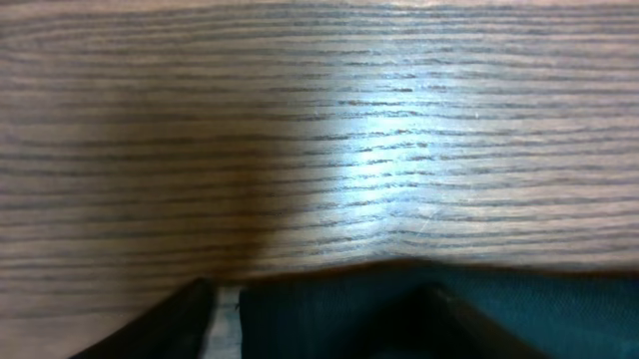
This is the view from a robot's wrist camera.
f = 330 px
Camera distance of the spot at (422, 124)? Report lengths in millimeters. About 99 millimeters.
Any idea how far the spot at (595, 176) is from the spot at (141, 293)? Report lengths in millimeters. I'd say 148 millimeters.
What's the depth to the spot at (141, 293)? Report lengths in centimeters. It's 9.7 centimeters away.
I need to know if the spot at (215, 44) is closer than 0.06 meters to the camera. no
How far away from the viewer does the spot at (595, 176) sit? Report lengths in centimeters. Close to 10.4 centimeters.
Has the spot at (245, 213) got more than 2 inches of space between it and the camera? yes
